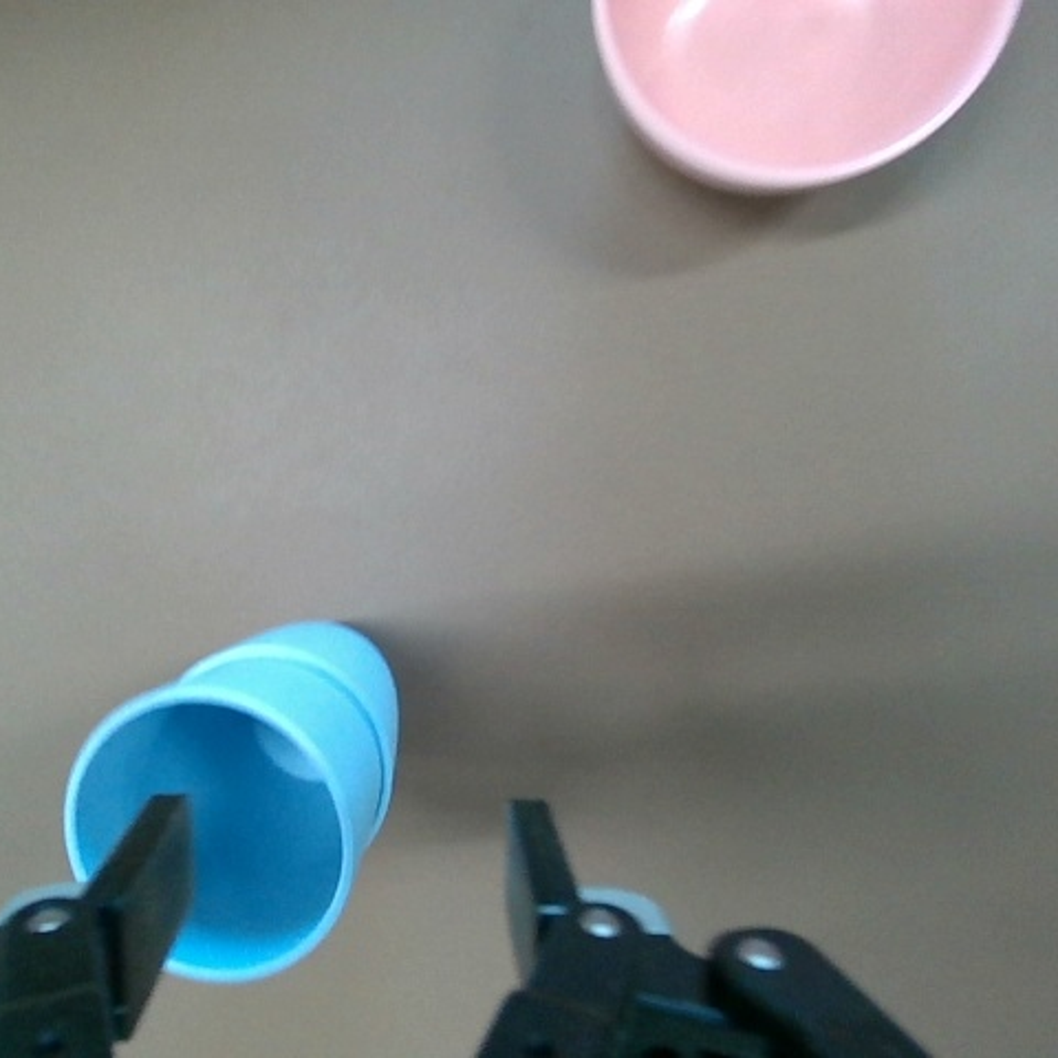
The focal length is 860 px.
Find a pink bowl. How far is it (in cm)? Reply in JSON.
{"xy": [754, 93], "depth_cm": 32.3}
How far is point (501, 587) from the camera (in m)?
0.36
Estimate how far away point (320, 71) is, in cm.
35.3
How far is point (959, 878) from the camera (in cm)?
34.3
